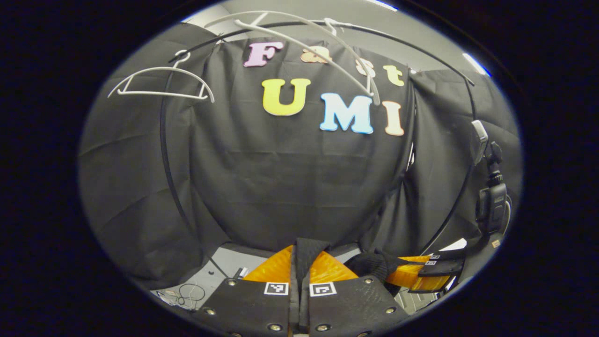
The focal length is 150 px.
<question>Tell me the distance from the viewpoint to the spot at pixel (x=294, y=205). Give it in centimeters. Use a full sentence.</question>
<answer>Seen from the camera, the spot at pixel (x=294, y=205) lies at a depth of 106.5 centimeters.</answer>
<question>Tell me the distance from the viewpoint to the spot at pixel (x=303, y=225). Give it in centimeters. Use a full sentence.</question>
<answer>Seen from the camera, the spot at pixel (x=303, y=225) lies at a depth of 111.7 centimeters.</answer>
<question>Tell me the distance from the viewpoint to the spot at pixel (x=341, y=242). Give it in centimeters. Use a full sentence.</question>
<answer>Seen from the camera, the spot at pixel (x=341, y=242) lies at a depth of 122.6 centimeters.</answer>
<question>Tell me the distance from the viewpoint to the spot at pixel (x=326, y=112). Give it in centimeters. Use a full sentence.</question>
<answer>Seen from the camera, the spot at pixel (x=326, y=112) lies at a depth of 93.7 centimeters.</answer>
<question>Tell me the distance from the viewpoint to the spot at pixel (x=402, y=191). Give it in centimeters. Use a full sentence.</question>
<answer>Seen from the camera, the spot at pixel (x=402, y=191) lies at a depth of 102.4 centimeters.</answer>
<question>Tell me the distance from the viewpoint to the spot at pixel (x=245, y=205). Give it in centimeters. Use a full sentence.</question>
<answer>Seen from the camera, the spot at pixel (x=245, y=205) lies at a depth of 106.3 centimeters.</answer>
